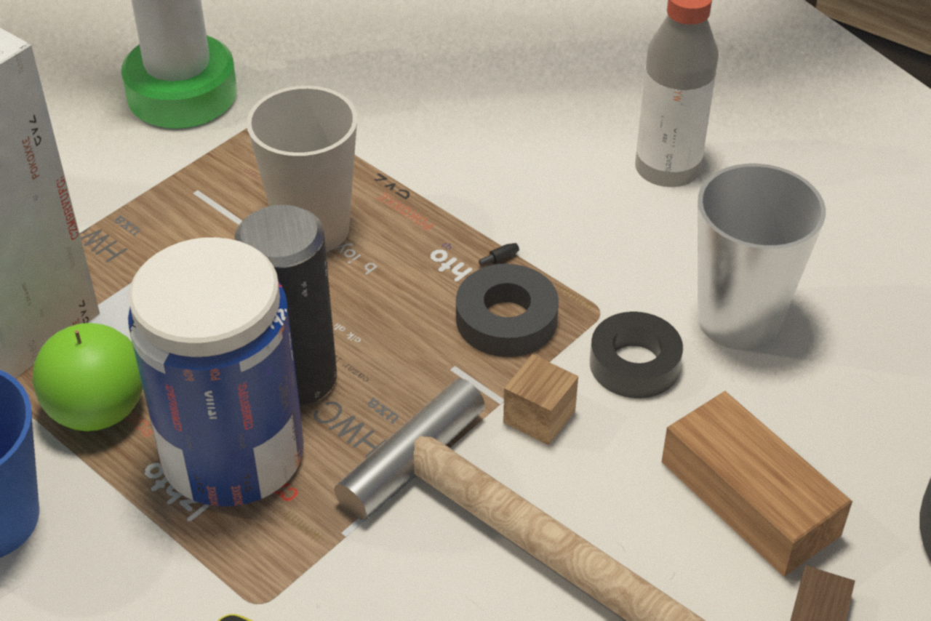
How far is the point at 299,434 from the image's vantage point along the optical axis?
0.90 m

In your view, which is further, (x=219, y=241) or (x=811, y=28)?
(x=811, y=28)

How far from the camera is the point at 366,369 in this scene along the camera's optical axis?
973 mm

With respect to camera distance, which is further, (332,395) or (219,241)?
(332,395)

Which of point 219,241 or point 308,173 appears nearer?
point 219,241

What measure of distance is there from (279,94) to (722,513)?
41.1 cm

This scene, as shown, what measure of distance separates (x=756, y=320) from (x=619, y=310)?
3.87 inches

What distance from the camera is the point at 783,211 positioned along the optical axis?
0.97 metres

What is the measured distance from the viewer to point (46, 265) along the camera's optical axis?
94.0 cm

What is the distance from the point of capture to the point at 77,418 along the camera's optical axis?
903 millimetres

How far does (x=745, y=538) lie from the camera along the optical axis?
0.88 metres

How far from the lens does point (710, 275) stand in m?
0.95

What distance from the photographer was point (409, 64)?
120.2 centimetres

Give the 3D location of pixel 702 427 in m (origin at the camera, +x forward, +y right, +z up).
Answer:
(0.892, 0.143, -0.071)

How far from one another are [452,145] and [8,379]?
415 mm

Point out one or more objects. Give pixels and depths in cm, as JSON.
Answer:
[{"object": "block", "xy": [540, 399], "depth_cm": 91.1}]

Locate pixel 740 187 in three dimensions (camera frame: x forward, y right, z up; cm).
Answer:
(96.4, 18.0, 8.1)

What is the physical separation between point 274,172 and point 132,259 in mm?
134
